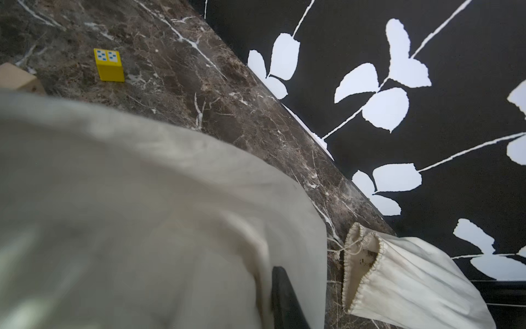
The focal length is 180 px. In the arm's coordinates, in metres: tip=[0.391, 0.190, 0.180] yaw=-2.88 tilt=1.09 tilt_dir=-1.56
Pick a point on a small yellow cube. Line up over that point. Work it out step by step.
Small yellow cube: pixel (108, 63)
Spot straight below the gripper: (201, 285)
Gap right in the image ≈ -0.181 m
Gap up in the image ≈ 0.246 m
Image right, in the arm's axes = (cos(yaw), sin(yaw)) = (cos(-2.88), sin(-2.88)) = (-0.966, -0.259)
Image up, in the arm's axes = (-sin(yaw), cos(yaw)) = (0.259, -0.966)
Move = gap right · image right + gap up · image up = -0.181 · (-0.966, -0.259) + 0.246 · (0.259, -0.966) = (0.239, -0.191) m
New position = tip + move = (0.391, 0.190) + (0.239, -0.191) = (0.630, -0.001) m
Distance to move = √(0.239² + (-0.191)²) = 0.306 m
Lined up before the move (within 0.02 m)? 0.306 ≥ 0.02, so no
